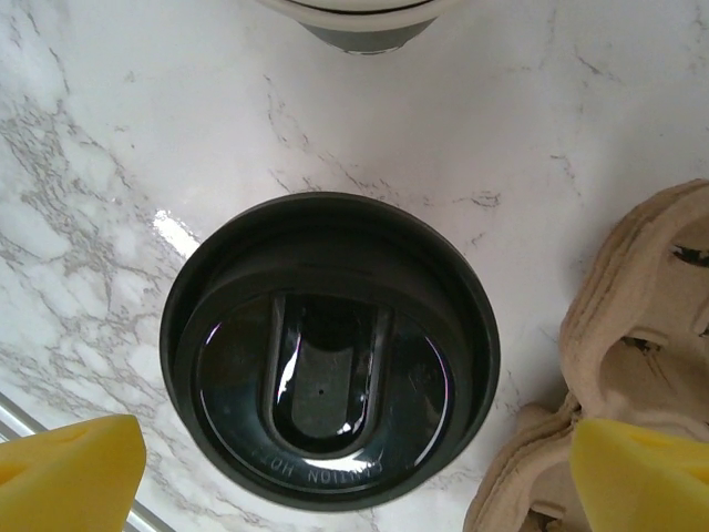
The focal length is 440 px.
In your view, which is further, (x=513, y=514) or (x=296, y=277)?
(x=513, y=514)

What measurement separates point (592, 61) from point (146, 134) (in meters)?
0.205

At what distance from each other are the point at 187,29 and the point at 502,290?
0.192 metres

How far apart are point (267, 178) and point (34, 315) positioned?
5.99 inches

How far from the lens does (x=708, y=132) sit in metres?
0.195

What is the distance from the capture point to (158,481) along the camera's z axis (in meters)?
0.266

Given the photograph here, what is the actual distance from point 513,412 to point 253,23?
0.771ft

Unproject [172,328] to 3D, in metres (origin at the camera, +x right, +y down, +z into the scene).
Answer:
(-0.045, 0.015, 0.107)

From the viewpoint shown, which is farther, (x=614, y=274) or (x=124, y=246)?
(x=124, y=246)

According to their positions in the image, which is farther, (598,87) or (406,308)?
(598,87)

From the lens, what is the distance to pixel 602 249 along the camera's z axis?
6.63 inches

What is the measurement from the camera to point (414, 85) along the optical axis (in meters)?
0.194

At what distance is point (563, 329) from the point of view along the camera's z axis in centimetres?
18.0

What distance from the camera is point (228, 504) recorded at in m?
0.268

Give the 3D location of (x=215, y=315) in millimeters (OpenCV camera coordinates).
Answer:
(-30, 10, 96)

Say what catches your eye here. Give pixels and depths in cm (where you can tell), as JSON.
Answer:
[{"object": "black lid", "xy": [330, 349], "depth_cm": 9.6}, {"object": "carrier", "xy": [637, 321]}]

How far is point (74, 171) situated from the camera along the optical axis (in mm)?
212

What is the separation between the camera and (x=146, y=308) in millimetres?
232
